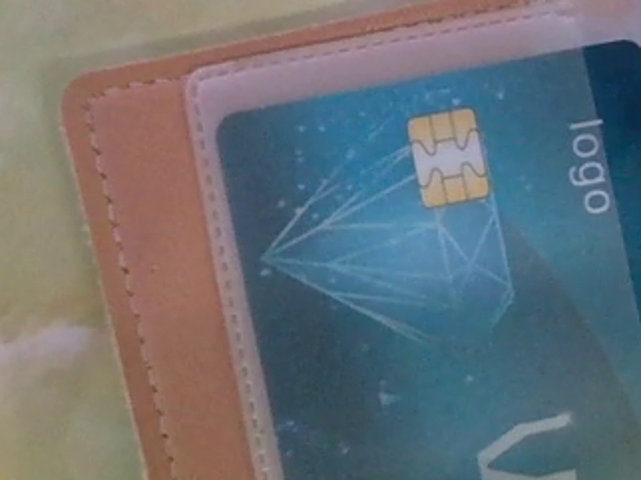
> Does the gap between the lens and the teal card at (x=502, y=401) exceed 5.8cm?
Yep.
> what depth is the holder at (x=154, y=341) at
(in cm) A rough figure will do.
The holder at (x=154, y=341) is at a depth of 10cm.
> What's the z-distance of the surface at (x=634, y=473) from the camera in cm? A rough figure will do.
The camera is separated from the surface at (x=634, y=473) by 10cm.
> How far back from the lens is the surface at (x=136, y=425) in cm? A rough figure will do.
Measured from the camera, the surface at (x=136, y=425) is 10cm away.
